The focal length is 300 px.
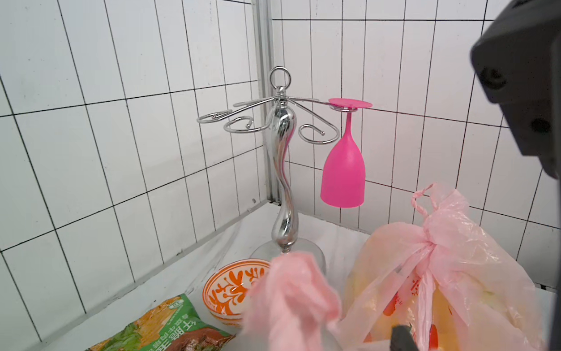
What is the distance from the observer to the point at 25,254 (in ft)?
1.665

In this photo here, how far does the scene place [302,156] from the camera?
78.8 cm

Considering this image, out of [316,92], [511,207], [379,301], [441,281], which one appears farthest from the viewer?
[316,92]

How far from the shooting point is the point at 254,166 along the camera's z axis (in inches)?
32.02

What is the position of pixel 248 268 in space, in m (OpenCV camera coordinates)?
(-0.048, 0.145, 0.527)

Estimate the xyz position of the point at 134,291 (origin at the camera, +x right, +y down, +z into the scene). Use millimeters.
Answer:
(-237, 182, 574)

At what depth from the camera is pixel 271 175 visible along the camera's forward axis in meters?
0.848

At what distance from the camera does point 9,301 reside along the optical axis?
1.661ft

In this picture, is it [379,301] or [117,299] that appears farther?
[117,299]

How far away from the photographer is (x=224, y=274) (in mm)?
513

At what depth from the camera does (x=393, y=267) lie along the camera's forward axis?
340mm

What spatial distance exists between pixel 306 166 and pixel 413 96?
1.055ft

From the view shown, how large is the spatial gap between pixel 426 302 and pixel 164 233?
1.720ft

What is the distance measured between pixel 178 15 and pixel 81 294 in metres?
0.472

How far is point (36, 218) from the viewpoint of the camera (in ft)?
1.669

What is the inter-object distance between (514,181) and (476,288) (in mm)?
326

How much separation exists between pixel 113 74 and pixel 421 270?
52.9cm

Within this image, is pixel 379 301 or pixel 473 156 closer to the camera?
pixel 379 301

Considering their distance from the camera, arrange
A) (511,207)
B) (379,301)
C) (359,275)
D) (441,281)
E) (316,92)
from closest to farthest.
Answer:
1. (441,281)
2. (379,301)
3. (359,275)
4. (511,207)
5. (316,92)

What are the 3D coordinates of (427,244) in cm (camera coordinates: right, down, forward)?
(17.0, 7.5, 32.4)

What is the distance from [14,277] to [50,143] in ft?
0.583

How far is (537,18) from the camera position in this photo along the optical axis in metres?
0.061
